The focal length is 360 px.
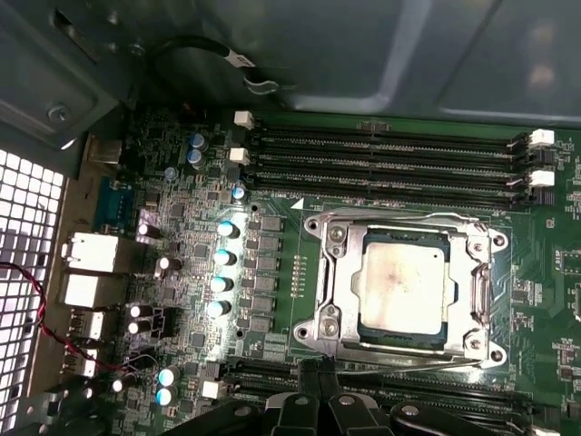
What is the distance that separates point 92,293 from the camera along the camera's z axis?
0.167m

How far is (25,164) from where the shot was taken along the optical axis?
145mm

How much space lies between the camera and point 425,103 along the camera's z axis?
181 millimetres

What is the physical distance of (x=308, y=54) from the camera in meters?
0.159

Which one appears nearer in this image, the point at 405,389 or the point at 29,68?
the point at 29,68

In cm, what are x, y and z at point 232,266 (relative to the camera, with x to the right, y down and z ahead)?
(-3.0, 2.3, 19.1)

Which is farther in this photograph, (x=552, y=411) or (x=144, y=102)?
(x=144, y=102)

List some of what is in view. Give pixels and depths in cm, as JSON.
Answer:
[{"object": "cpu cover", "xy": [481, 294], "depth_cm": 17.2}]

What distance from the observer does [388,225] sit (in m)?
0.183

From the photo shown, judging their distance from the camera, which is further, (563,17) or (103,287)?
(103,287)

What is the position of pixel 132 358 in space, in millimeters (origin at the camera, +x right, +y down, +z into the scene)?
(-76, 65, 172)

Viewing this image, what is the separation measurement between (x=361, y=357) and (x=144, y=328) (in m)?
0.110

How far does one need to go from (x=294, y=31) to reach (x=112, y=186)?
0.414 ft

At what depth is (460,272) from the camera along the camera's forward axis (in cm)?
17.3

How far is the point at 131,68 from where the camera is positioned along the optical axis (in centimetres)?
16.1

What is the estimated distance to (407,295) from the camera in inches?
6.82

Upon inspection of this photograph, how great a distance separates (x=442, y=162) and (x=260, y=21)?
0.112 metres

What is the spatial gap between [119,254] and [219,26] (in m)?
0.112
